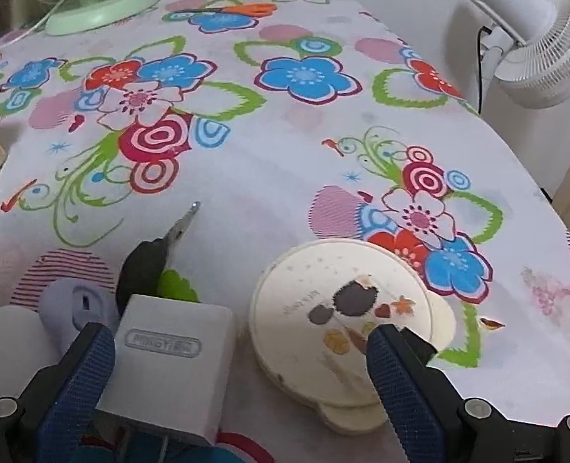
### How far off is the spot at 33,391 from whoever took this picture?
72 mm.

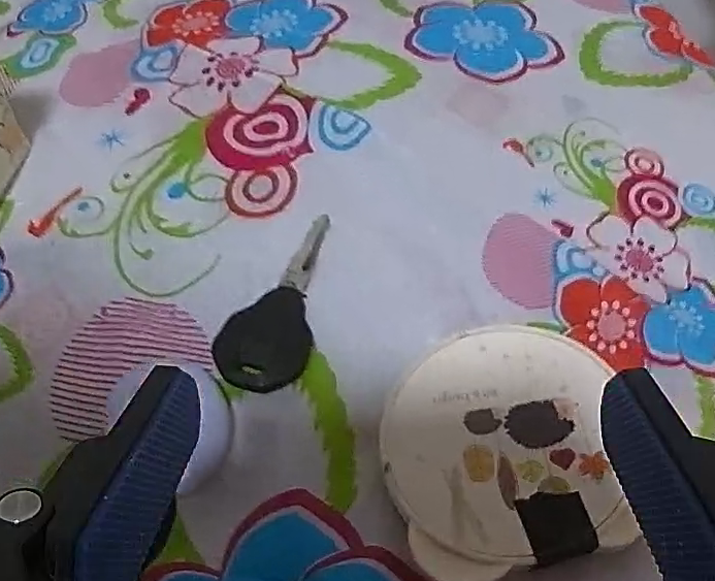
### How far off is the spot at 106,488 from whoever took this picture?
83 mm.

